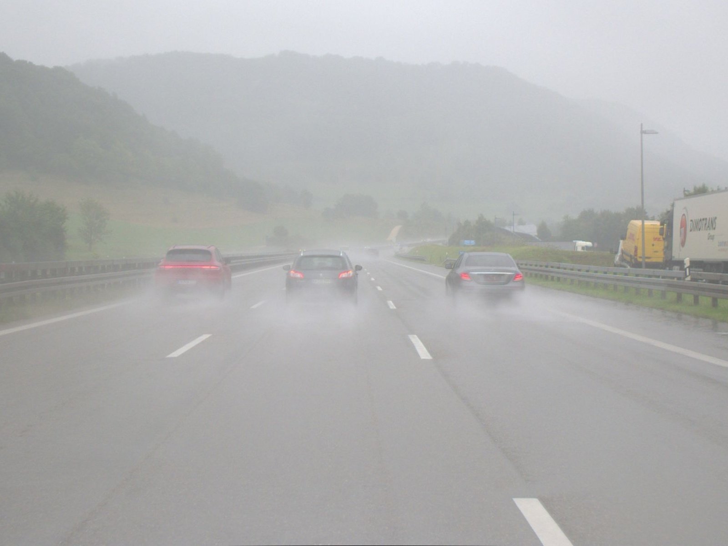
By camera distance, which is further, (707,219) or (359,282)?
(707,219)

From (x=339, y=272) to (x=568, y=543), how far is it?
93.7 feet

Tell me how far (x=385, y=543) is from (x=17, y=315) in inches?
967

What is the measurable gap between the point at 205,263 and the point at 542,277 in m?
9.42

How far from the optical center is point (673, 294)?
43408 mm

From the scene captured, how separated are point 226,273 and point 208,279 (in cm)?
54

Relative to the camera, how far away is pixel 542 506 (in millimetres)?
9227

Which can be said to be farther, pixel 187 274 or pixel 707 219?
pixel 707 219

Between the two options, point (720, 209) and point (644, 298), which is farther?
point (720, 209)

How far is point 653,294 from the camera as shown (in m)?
45.7

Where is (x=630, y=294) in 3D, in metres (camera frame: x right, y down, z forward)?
(8.03, 0.65, 47.11)

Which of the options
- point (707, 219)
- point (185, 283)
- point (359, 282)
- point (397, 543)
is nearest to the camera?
point (397, 543)

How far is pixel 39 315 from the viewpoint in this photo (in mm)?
33182

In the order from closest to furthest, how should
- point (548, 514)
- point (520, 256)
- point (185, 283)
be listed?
point (548, 514) → point (520, 256) → point (185, 283)

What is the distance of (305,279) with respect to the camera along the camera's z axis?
36.7 meters

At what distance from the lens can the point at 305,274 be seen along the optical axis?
120ft

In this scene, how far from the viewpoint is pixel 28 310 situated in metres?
33.2

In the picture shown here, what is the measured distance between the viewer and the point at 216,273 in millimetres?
42273

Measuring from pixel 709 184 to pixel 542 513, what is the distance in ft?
180

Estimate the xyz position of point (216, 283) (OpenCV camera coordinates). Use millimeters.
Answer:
(-4005, 285, 42230)

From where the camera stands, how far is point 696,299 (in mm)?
40266

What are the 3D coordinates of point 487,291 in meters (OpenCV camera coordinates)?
(3.07, 0.46, 38.59)

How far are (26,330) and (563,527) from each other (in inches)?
797
